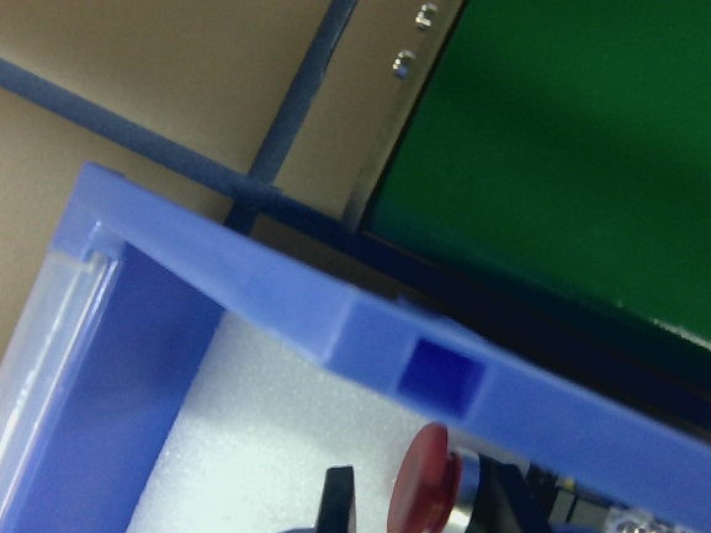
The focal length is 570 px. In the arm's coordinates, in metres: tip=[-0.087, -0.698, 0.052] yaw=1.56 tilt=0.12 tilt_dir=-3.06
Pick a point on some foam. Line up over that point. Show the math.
Foam: pixel (266, 419)
Spot straight below the gripper: (422, 502)
Gap right in the picture ≈ -0.049 m
Gap up in the picture ≈ 0.018 m
Picture right, in the arm's axes = (cos(yaw), sin(yaw)) = (cos(1.56), sin(1.56)) = (0.011, 1.000)
Picture up, in the arm's axes = (-sin(yaw), cos(yaw)) = (-1.000, 0.011)
Move = gap right × picture right + gap up × picture up = -0.049 × (0.011, 1.000) + 0.018 × (-1.000, 0.011) = (-0.019, -0.049) m
Target = tip + move = (-0.087, -0.698) + (-0.019, -0.049) = (-0.106, -0.747) m
Distance to move = √((-0.019)² + (-0.049)²) = 0.053 m
Lined up already (within 0.02 m)? 0.053 ≥ 0.02, so no
